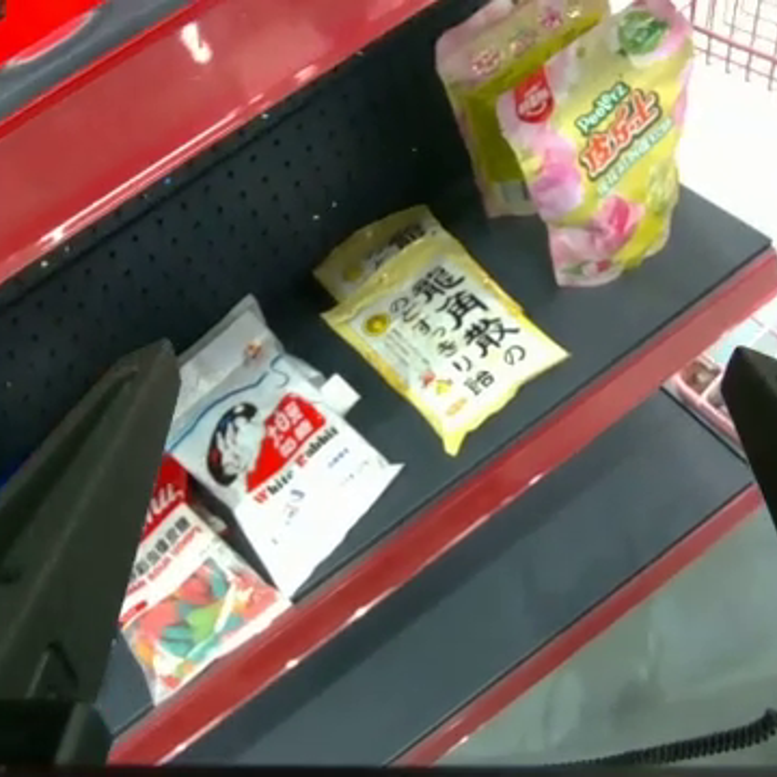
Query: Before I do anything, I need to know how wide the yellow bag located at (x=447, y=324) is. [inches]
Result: Probably around 5.1 inches.
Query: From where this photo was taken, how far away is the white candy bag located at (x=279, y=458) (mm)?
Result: Approximately 588 millimetres.
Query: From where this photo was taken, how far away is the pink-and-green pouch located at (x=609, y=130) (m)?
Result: Estimated at 0.544 metres.
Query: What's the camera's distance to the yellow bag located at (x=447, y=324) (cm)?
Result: It's roughly 62.4 centimetres from the lens.
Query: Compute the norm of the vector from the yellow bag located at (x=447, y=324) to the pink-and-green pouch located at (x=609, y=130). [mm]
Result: 201 millimetres
